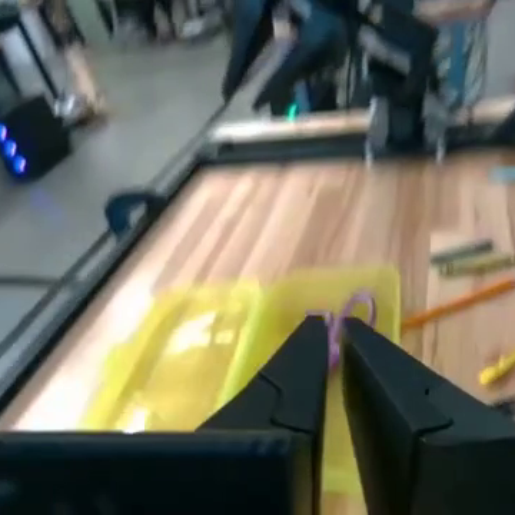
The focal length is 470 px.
[request] What advance is still needed to bring the fingertips level with the orange pencil? No need to be exact. Reply in plain English.
[reply] Close to 13in.
[request] What's the left-right separation from the fingertips to the purple scissors? No need to be exact. Reply in plain English.
[reply] Looks like 2in right.
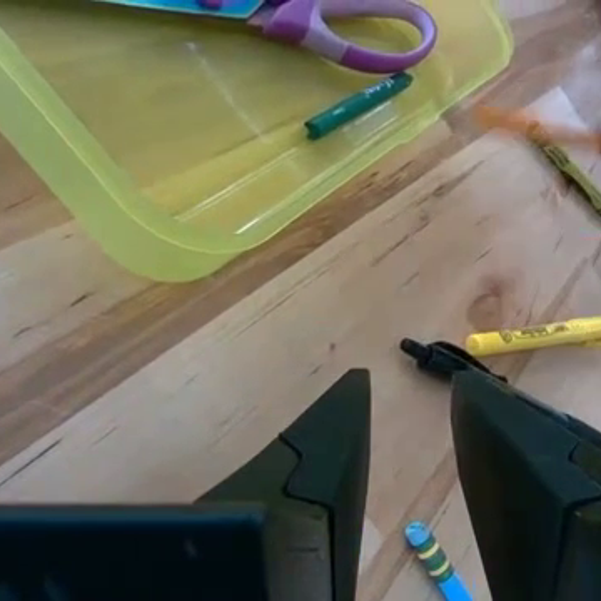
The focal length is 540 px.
[request] What advance is still needed to bring the fingertips level with the purple scissors at column 304, row 30? No need to be exact. Reply in plain English.
[reply] Close to 5in.
